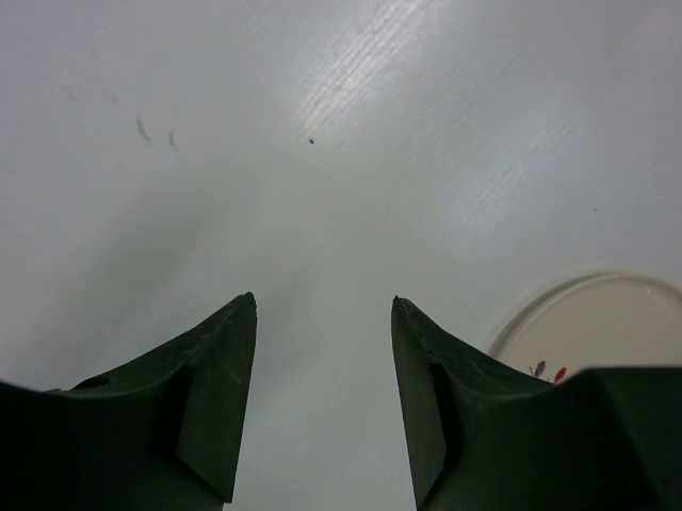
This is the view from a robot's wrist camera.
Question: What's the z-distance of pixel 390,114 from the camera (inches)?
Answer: 10.2 inches

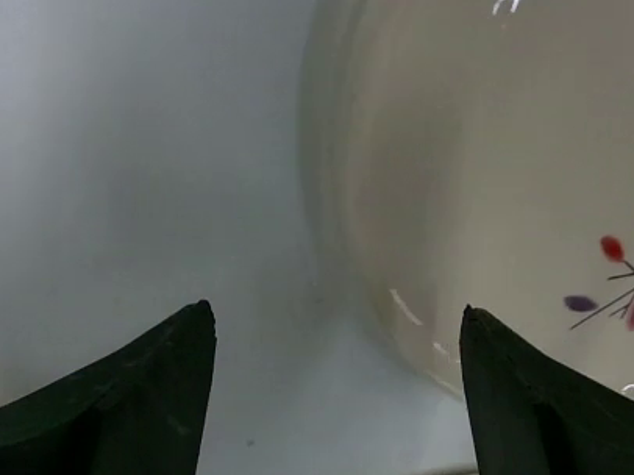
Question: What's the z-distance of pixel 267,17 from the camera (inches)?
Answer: 5.6 inches

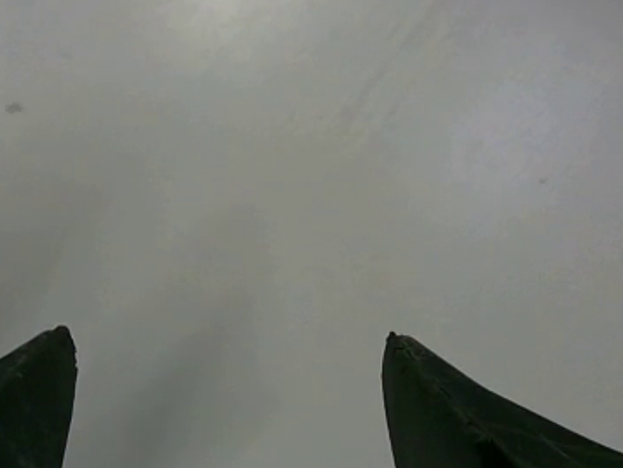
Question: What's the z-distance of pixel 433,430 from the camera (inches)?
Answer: 4.2 inches

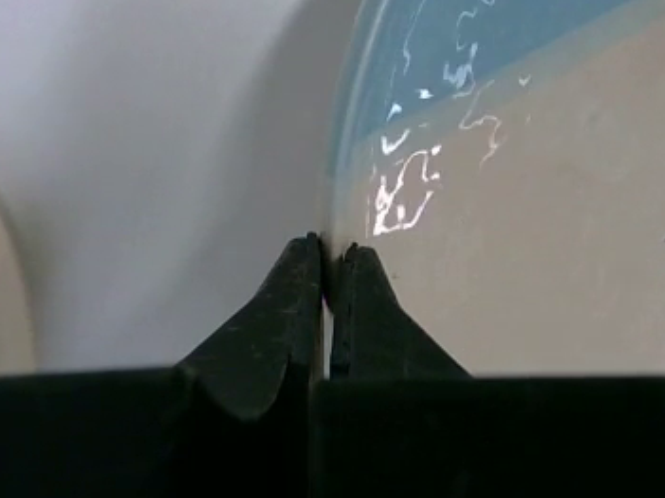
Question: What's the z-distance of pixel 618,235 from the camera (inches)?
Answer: 8.7 inches

